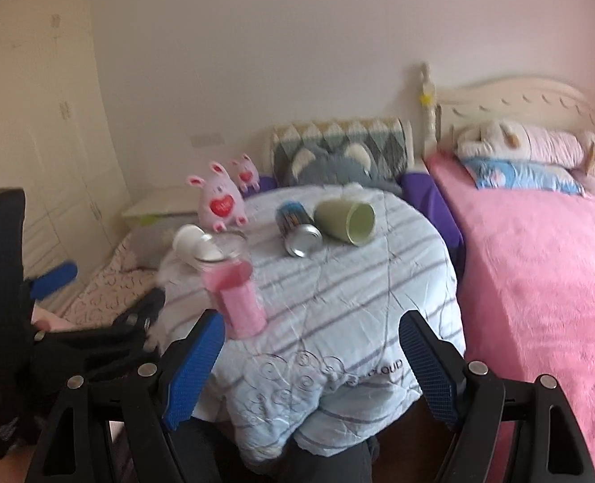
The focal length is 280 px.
Give a pixel on a pink plush toy, and its distance along the optical axis in metres. (220, 200), 0.604 meters
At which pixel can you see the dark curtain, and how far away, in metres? I don't see a dark curtain.
Find the white paper cup. Give the pixel, then the depth in metres. (191, 243), 0.479 meters
